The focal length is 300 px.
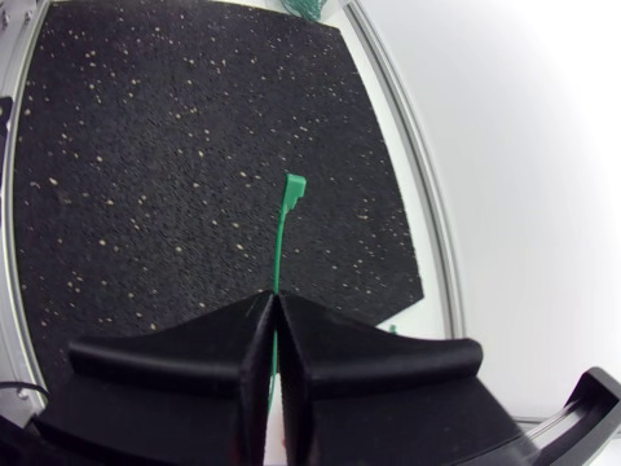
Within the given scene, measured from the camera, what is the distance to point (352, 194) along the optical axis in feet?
1.496

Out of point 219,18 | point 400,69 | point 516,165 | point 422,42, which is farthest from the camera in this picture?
point 400,69

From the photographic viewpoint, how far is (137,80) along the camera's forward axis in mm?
290

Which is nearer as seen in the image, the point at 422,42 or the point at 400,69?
the point at 422,42

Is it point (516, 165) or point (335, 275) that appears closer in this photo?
point (335, 275)

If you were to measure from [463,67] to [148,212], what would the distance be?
62.2cm

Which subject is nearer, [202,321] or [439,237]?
[202,321]

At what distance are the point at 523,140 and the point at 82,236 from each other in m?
0.684

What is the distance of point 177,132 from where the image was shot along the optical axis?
1.031 feet

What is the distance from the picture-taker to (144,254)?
27.3 centimetres

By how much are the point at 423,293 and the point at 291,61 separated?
1.576ft

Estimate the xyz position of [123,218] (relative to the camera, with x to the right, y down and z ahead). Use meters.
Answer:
(-0.196, -0.014, 0.265)

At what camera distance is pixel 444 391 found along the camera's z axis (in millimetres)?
39

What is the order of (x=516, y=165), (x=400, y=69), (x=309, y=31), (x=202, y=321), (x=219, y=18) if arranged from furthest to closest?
(x=400, y=69), (x=309, y=31), (x=516, y=165), (x=219, y=18), (x=202, y=321)

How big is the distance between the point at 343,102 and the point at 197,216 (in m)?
0.337

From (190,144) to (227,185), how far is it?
6.8 centimetres

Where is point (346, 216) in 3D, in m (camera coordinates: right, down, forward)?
(0.054, -0.024, 0.441)

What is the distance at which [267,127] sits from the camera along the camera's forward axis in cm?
38.8

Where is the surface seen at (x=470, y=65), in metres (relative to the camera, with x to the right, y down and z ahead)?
(0.338, -0.332, 0.466)

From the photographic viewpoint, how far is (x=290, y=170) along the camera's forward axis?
1.303ft

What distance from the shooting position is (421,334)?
0.526 m

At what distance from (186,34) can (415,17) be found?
517 millimetres

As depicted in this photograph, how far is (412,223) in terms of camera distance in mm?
559
